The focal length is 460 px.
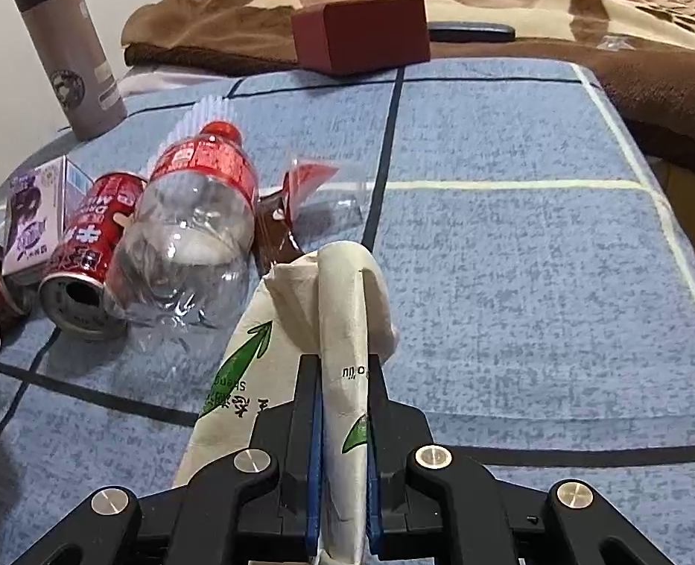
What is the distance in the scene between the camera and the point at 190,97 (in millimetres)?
422

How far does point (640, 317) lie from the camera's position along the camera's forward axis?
166 mm

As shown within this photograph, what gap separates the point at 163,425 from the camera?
17.1 centimetres

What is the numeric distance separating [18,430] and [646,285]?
30.0 centimetres

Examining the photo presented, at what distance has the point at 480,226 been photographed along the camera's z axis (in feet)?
0.72

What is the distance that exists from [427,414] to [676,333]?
0.364 ft

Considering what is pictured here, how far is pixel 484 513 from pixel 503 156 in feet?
0.77

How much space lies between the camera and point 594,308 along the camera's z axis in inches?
6.86

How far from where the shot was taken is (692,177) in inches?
17.42

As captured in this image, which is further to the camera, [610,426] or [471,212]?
[471,212]

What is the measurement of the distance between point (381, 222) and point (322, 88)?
19.9 centimetres

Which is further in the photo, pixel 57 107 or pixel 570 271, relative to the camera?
pixel 57 107

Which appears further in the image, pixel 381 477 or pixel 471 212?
pixel 471 212

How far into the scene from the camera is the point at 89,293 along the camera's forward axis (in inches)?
7.42

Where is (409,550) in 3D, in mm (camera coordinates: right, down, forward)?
(11, 46, 69)

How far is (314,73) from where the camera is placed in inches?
15.79

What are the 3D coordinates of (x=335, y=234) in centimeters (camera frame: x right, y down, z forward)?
(-0.6, -2.5, 23.6)

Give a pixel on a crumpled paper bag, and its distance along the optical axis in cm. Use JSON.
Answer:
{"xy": [297, 329], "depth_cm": 12.7}
